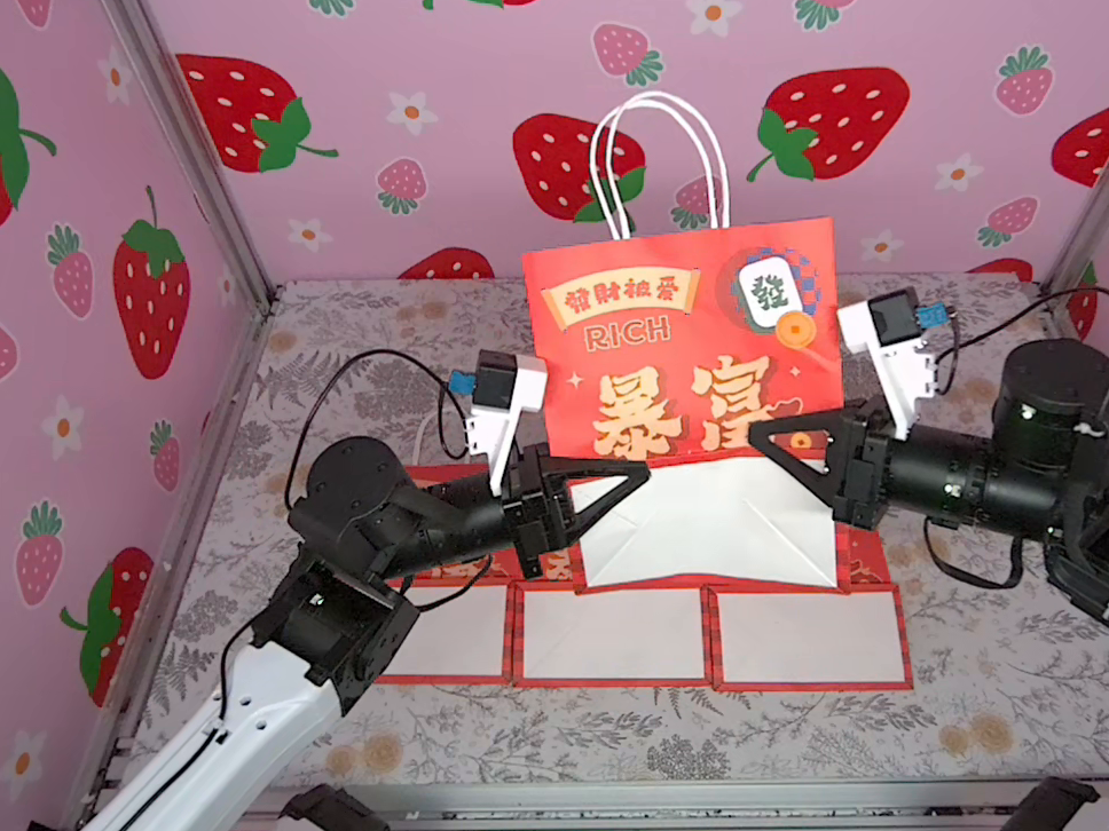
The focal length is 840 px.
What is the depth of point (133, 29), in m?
0.923
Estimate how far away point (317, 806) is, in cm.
67.3
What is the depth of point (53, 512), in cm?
81.9
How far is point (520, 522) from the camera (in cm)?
54.6
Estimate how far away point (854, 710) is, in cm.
85.8
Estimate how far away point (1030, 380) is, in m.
0.456
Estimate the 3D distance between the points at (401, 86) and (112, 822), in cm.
83.7
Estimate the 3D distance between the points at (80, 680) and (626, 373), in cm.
70.9
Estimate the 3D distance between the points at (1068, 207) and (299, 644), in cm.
111.5
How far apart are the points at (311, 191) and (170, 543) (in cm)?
48.6
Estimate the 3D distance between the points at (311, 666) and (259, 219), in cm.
81.7
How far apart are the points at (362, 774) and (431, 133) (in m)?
0.746
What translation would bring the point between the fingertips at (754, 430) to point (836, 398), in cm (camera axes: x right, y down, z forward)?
5.1, -2.4, -2.9
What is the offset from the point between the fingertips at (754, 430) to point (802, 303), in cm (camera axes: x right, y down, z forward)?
2.4, -8.7, -4.5
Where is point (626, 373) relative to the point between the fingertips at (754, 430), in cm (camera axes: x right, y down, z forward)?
-9.2, -4.1, -1.6
